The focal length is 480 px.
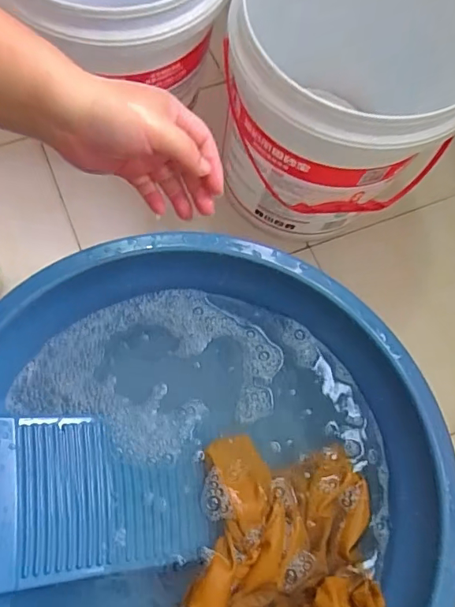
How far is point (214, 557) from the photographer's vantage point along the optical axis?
1.490ft

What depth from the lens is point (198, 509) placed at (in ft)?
1.536

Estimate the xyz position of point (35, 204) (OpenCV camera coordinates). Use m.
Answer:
(-0.271, -0.132, 0.654)

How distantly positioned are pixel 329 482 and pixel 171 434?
6.61 inches

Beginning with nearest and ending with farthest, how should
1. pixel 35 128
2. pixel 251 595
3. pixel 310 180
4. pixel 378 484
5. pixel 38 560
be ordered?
pixel 35 128 < pixel 38 560 < pixel 251 595 < pixel 378 484 < pixel 310 180

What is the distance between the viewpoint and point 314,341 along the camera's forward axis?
1.785 feet

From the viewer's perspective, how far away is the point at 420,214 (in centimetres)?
75.4

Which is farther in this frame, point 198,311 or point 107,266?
point 198,311

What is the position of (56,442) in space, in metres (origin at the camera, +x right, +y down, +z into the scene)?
(-0.173, 0.142, 0.454)

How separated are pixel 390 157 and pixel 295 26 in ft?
0.892

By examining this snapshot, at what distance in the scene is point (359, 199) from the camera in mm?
605

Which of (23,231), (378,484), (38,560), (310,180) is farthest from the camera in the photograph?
(23,231)

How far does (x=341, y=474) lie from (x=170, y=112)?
1.247 ft

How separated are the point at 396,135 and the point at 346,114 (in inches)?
2.04

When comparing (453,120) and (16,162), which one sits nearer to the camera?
(453,120)

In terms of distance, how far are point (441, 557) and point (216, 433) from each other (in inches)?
9.06

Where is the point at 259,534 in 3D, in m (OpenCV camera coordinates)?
(0.028, 0.231, 0.463)

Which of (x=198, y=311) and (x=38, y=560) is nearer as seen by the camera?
(x=38, y=560)

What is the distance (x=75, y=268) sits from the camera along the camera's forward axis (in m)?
0.477

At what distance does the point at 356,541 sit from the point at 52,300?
388mm

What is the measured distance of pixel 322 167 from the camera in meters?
0.540

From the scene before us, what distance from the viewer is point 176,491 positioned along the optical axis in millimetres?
471

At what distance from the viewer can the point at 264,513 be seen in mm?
471
